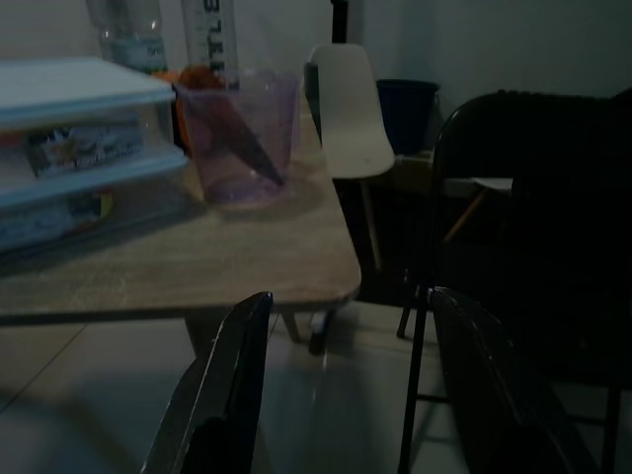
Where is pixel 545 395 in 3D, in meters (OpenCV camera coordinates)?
(0.040, 0.029, 0.070)

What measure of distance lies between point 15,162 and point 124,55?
9.03 inches

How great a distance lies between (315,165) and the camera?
1.602 ft

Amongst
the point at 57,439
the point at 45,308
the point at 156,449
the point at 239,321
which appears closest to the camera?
the point at 156,449

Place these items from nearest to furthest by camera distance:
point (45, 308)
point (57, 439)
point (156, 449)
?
point (156, 449)
point (45, 308)
point (57, 439)

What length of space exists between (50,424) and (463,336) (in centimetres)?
111.4

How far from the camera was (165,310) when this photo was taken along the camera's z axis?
0.270 m

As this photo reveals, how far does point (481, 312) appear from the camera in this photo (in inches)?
3.55

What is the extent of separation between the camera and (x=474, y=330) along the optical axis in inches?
3.33

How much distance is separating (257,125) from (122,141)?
11.2 cm

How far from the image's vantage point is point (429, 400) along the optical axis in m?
0.938

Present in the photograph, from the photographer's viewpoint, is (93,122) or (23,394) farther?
(23,394)

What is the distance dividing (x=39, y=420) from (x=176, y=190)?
87.4 centimetres

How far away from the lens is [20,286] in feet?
0.915

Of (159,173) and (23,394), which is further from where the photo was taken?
(23,394)

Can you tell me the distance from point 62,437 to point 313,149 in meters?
0.865

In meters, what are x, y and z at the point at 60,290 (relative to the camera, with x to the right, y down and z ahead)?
(-0.178, 0.041, 0.278)

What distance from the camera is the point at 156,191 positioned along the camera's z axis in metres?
0.358

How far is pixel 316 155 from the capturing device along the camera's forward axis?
0.518 meters

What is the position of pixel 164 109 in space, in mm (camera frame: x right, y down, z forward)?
(-133, -108, 350)

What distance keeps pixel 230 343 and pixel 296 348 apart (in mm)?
1103

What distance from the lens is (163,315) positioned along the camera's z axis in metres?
0.272
